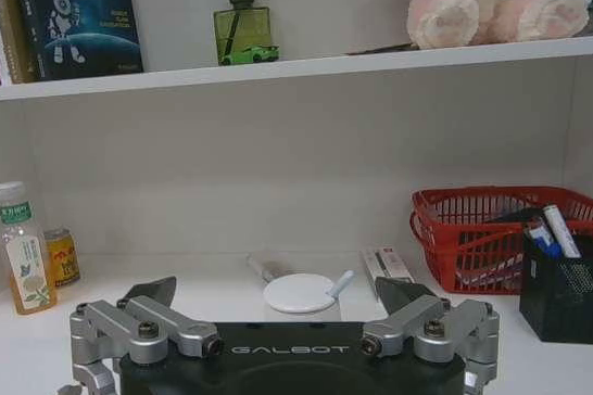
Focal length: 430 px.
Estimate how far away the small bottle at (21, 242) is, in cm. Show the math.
Actual size: about 20.0 cm
Opposite edges: (8, 183), (38, 311)
Size in the image = sqrt((38 - 8)^2 + (311 - 183)^2) = 131 px
Depth = focal length * actual size / size in the image = 430 * 20.0 / 131 = 65.6 cm
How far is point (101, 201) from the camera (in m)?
0.821
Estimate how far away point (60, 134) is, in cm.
79.6
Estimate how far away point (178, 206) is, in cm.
80.0
